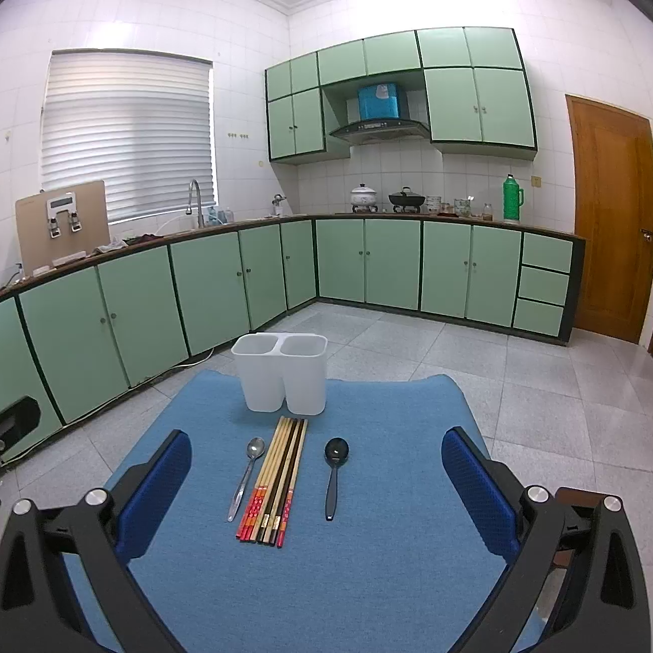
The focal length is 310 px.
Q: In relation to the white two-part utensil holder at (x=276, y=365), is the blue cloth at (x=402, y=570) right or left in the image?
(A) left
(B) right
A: B
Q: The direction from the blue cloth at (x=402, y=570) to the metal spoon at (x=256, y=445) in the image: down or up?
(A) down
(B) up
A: B
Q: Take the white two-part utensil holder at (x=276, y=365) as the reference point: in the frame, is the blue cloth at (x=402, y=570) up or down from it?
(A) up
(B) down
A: B
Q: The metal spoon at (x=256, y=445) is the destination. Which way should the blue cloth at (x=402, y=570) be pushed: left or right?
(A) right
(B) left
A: B
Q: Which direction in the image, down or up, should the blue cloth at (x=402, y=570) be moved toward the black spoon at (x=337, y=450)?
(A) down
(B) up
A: B
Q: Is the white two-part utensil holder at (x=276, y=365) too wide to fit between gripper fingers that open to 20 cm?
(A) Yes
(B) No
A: B
